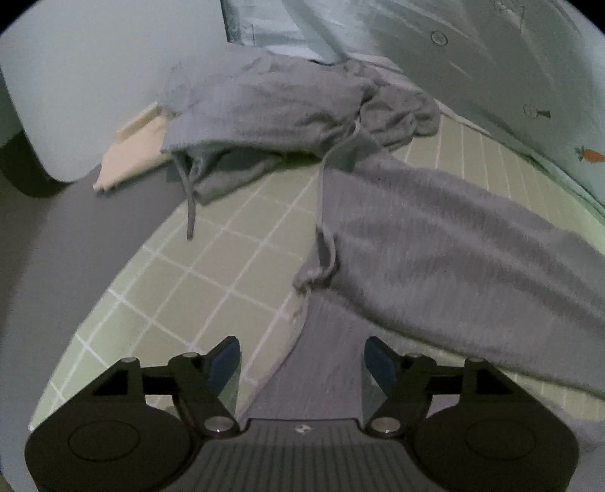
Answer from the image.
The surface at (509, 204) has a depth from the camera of 263 mm.
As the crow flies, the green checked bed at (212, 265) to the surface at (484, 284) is 217 mm.
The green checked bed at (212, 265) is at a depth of 202 mm.
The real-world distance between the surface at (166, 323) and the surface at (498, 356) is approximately 238 mm.
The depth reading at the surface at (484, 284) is 199 mm.
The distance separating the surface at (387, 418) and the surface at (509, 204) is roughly 331 mm.
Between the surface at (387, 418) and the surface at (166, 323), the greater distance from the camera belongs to the surface at (166, 323).
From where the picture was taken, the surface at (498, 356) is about 167 mm away.
